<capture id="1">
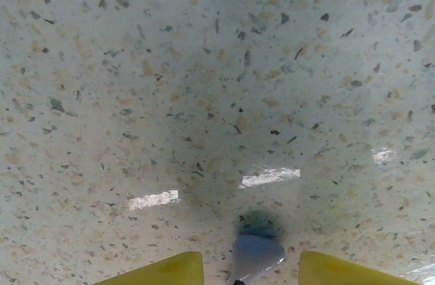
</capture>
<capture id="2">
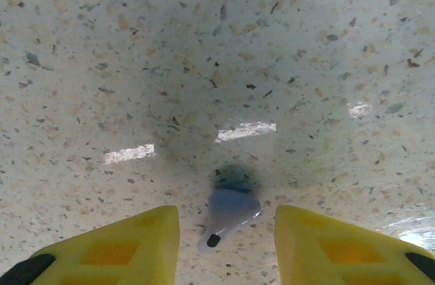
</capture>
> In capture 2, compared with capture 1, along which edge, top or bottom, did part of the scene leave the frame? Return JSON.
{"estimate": "top"}
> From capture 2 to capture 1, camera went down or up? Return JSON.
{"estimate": "up"}
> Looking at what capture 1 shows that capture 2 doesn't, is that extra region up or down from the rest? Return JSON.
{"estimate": "up"}
